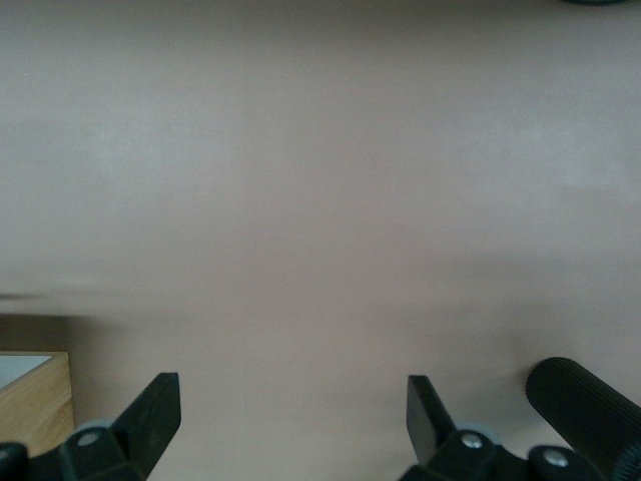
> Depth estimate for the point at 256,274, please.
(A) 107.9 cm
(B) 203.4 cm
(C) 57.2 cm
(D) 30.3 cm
(C)
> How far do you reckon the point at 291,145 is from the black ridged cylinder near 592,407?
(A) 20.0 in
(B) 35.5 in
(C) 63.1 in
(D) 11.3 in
(A)
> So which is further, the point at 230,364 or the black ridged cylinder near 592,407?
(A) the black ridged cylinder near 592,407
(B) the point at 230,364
(B)
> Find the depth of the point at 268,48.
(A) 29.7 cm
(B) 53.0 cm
(B)
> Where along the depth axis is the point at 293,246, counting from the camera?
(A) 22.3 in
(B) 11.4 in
(A)
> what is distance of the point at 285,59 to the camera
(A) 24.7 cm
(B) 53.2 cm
(B)
